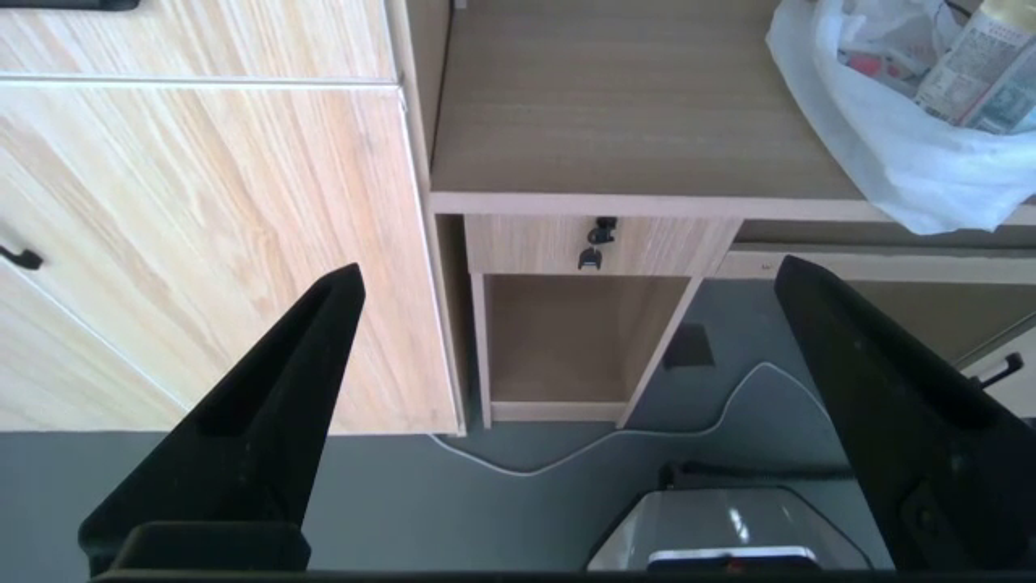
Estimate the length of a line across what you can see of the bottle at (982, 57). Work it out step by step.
Actual size ~ 5.3 cm
Edge pixels: (958, 36), (1001, 74)
Size in pixels = sqrt((1001 - 958)**2 + (74 - 36)**2) = 57 px
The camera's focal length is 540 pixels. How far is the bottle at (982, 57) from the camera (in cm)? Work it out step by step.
Depth = focal length * actual size / size in pixels = 540 * 5.3 / 57 = 50.2 cm
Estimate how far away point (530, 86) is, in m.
0.61
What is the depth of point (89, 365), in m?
0.81
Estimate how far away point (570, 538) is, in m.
1.01
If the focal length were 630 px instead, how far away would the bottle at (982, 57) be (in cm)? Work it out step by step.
Depth = focal length * actual size / size in pixels = 630 * 5.3 / 57 = 58.6 cm
